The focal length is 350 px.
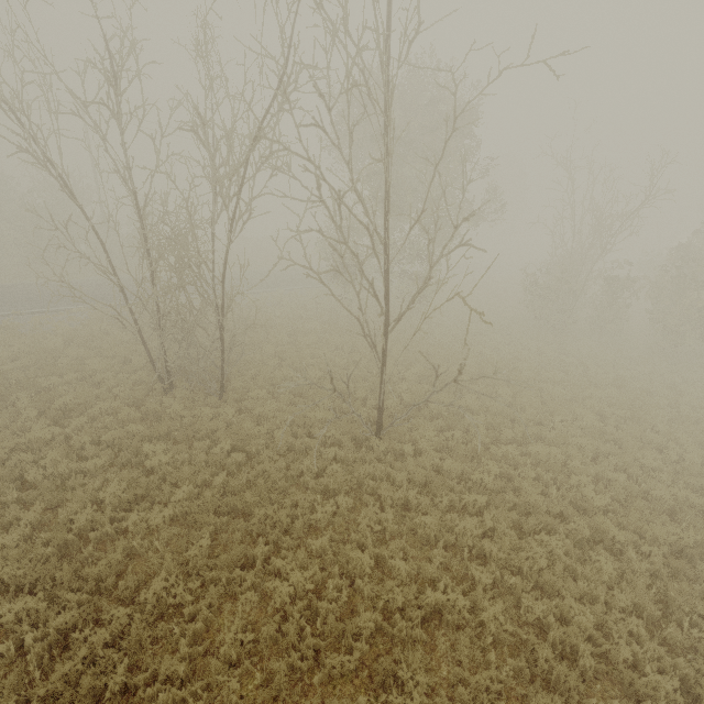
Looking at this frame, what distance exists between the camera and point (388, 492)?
8836 millimetres

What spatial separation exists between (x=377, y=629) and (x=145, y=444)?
23.4 feet

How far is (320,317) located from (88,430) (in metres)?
13.0

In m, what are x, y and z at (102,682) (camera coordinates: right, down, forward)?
(-3.61, 4.79, 5.10)

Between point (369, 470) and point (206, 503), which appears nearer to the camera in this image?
point (206, 503)

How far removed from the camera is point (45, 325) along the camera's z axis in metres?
17.6

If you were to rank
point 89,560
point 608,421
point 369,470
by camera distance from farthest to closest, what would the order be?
point 608,421 → point 369,470 → point 89,560

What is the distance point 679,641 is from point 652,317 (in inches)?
717

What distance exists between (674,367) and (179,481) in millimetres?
22676

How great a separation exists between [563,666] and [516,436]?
262 inches

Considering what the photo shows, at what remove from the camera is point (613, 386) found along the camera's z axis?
1543cm

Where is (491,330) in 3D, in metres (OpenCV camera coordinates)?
(8.08, -1.25, 20.44)

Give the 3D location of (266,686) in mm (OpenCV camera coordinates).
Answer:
(-1325, 5208, 5473)

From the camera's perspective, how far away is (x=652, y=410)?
13.2m

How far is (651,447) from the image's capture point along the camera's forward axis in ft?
39.1

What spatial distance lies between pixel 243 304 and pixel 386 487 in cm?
1776

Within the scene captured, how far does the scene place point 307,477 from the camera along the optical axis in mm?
9242

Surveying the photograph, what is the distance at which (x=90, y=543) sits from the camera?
7.43m

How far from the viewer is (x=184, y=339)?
12.0m

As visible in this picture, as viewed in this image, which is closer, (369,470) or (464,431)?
(369,470)

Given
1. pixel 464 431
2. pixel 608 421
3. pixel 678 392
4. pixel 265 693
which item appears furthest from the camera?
pixel 678 392

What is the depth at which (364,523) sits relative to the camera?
7637mm

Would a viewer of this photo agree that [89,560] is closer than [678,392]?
Yes
